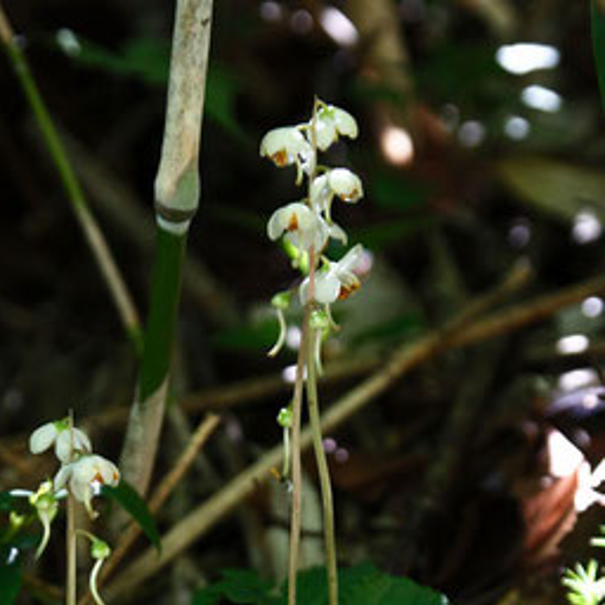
Q: Width across the flower cluster @ (x=315, y=213), please. Roughly is fine.
A: About 2 cm
Q: So how far away from us is the slender green stem @ (x=332, y=556) in this picture? Roughly is fine.
A: About 43 cm
Q: Checking: how far is the flower cluster @ (x=315, y=213) from my camera right now? Roughly is fine.
A: About 42 cm
Q: Give the true size of the flower cluster @ (x=315, y=213) along its longest axis. Roughly is fine.
A: About 5 cm
